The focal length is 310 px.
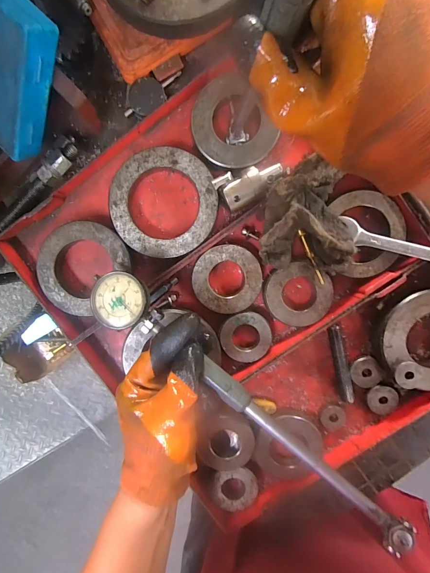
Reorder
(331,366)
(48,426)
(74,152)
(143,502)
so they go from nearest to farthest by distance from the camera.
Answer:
(143,502) < (74,152) < (331,366) < (48,426)

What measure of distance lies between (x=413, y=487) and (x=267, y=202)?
5.823ft

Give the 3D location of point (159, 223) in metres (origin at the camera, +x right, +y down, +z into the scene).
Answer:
(-0.069, -0.077, 0.364)

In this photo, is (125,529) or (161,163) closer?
(125,529)

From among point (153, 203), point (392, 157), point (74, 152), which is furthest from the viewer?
point (153, 203)

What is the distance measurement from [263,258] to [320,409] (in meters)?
0.202

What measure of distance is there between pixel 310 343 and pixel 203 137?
0.270 meters

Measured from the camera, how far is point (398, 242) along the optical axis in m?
0.355

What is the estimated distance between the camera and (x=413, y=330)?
1.327ft

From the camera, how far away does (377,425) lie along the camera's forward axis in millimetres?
407

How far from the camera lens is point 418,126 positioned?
15.5 centimetres

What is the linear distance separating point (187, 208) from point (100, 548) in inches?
13.69

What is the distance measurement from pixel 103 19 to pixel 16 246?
0.867 ft

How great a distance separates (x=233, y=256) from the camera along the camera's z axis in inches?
14.04

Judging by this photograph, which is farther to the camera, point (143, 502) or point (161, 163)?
point (161, 163)

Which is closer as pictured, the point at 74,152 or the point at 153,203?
the point at 74,152

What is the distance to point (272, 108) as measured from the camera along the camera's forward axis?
6.77 inches

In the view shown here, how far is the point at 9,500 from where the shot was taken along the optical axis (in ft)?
4.468

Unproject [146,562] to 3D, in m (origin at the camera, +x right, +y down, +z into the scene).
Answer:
(-0.063, 0.242, 0.282)

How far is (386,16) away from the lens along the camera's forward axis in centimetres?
13.2

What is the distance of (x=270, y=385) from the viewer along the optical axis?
405mm

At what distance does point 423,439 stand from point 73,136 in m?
0.556

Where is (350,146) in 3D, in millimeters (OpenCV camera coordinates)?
(70, -75, 170)
